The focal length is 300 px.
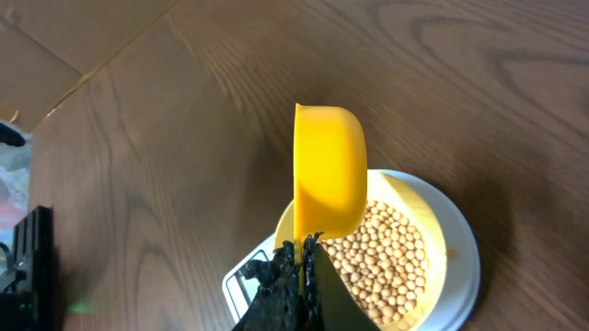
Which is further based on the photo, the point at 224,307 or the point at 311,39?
the point at 311,39

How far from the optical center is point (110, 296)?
389 mm

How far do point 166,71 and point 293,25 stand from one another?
0.287 metres

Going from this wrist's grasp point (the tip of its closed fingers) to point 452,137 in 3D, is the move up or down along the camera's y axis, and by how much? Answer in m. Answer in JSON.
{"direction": "up", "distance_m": 0.061}

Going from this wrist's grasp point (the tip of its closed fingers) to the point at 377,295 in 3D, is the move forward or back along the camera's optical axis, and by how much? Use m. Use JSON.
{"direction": "forward", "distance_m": 0.118}

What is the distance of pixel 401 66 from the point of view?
14.41 inches

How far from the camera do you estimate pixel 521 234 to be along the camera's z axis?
0.236 m

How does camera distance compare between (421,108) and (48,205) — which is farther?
(48,205)

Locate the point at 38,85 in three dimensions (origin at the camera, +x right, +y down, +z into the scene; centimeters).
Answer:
(-63.6, -19.9, 74.2)

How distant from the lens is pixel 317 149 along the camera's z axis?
11.4 centimetres

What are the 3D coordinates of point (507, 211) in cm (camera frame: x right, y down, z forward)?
(18.1, 3.9, 24.8)

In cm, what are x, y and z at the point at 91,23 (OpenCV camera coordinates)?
(-48.3, -34.0, 71.4)

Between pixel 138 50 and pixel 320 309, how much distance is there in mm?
825

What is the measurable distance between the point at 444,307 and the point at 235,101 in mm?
384

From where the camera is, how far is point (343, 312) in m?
0.059

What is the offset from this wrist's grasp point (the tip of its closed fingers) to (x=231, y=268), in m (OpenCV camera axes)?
(-0.067, 0.082, 0.238)

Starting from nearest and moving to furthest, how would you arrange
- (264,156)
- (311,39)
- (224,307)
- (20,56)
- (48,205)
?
1. (224,307)
2. (264,156)
3. (311,39)
4. (48,205)
5. (20,56)

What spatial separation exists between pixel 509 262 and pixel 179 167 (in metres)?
0.411

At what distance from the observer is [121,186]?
19.45 inches

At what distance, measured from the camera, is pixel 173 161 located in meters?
0.465

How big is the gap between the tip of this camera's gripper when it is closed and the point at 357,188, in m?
0.042

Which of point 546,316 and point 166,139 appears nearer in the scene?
point 546,316

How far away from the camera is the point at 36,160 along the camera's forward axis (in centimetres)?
68.2

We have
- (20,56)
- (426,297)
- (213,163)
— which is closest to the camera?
(426,297)

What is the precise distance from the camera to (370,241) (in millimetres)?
235

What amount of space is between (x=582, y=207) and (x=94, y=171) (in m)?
0.672
